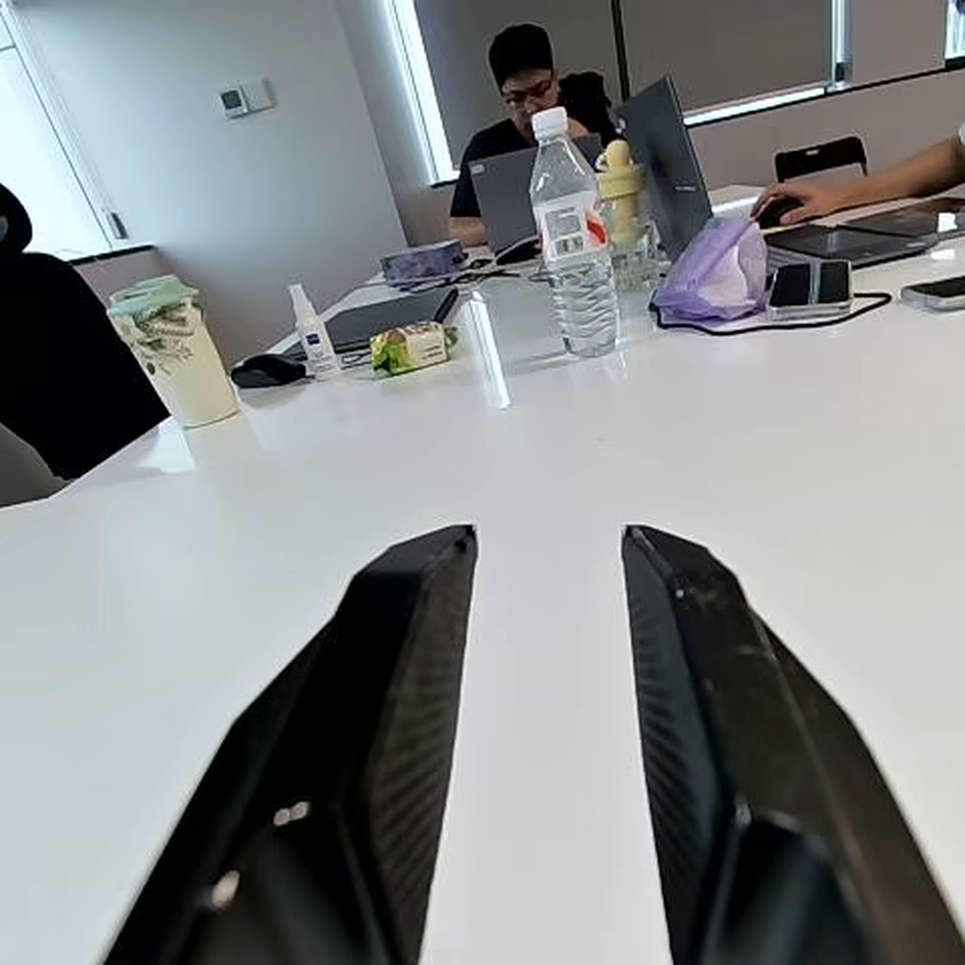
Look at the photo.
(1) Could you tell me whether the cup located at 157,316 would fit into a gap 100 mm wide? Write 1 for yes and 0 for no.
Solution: 1
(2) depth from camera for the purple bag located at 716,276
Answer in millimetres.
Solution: 616 mm.
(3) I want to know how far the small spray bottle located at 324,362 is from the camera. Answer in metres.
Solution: The depth is 0.739 m.
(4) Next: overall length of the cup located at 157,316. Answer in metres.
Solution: close to 0.152 m
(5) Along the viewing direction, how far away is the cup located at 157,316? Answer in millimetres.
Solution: Somewhere near 591 mm.
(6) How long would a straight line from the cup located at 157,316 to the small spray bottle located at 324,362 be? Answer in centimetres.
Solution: Somewhere around 18.0 cm.
